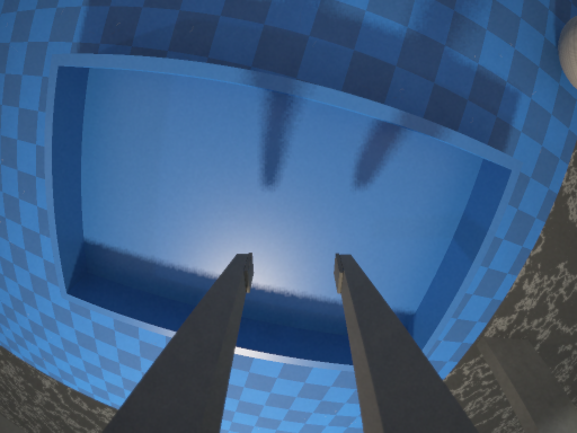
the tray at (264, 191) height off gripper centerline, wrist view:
0.026 m up
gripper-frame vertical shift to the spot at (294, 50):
0.102 m up
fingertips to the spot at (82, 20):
0.195 m
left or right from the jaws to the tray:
left
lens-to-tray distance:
0.163 m
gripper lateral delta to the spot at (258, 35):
0.019 m left
